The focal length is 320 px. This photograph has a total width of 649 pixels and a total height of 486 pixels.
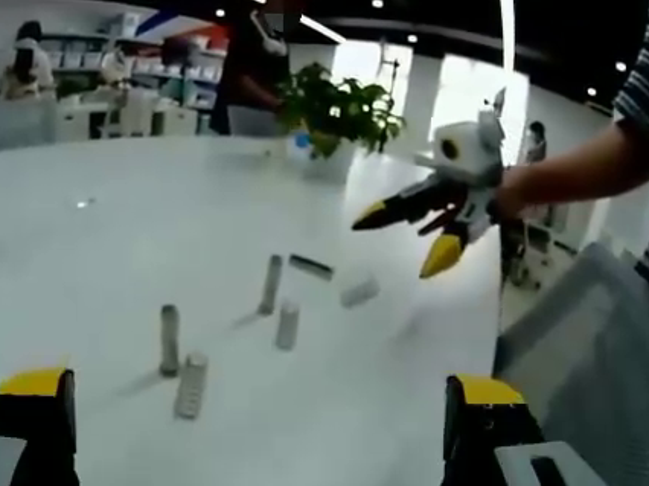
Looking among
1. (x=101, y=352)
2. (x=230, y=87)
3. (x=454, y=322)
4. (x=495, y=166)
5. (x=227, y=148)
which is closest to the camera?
(x=101, y=352)

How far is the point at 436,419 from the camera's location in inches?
8.66

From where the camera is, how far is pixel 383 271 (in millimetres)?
440

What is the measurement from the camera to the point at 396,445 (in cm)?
19.2

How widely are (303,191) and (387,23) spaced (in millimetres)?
4778

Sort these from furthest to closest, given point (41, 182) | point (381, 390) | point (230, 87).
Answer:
point (230, 87), point (41, 182), point (381, 390)

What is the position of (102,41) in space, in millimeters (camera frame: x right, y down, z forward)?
(-2952, -2827, 3031)

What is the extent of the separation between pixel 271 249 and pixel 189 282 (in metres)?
0.14

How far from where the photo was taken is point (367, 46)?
183.05 inches

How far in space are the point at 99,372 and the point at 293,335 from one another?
0.16 metres

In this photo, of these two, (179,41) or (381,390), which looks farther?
(179,41)

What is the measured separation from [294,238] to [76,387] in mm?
359

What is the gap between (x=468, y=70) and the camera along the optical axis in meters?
4.08

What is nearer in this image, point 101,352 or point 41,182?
point 101,352

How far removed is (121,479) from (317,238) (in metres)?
0.42

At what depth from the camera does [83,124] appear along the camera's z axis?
1.91 meters

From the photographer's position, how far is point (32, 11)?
2.04 metres

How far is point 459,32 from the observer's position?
3708mm

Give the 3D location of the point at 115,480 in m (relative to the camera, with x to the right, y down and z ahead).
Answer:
(-0.105, 0.135, 0.112)

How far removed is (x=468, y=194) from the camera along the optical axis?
0.32 meters

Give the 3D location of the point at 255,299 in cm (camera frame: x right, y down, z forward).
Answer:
(-6.8, 5.7, 31.5)

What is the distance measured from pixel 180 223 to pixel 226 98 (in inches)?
46.76

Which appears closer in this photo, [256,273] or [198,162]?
[256,273]
